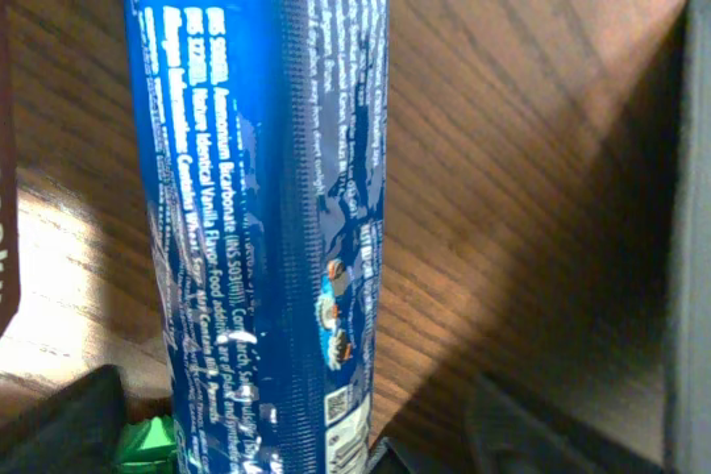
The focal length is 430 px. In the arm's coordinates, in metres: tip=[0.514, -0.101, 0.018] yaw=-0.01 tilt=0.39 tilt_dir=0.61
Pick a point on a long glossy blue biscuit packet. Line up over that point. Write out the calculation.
Long glossy blue biscuit packet: at (261, 71)
Where the gripper would land: (290, 388)
Offset right in the picture ≈ -0.011 m
Offset up in the picture ≈ 0.064 m
Picture right, in the arm's axes = (cos(yaw), sin(yaw)) = (cos(-0.01), sin(-0.01)) = (1.000, -0.010)
Picture up, in the arm's axes = (-sin(yaw), cos(yaw)) = (0.010, 1.000)
Move = offset right × picture right + offset up × picture up = -0.011 × (1.000, -0.010) + 0.064 × (0.010, 1.000) = (-0.010, 0.064) m
Target = tip + move = (0.514, -0.101) + (-0.010, 0.064) = (0.504, -0.037) m
Length of the move = √((-0.010)² + 0.064²) = 0.065 m
Lined up to begin with (within 0.02 m)? 0.065 ≥ 0.02, so no
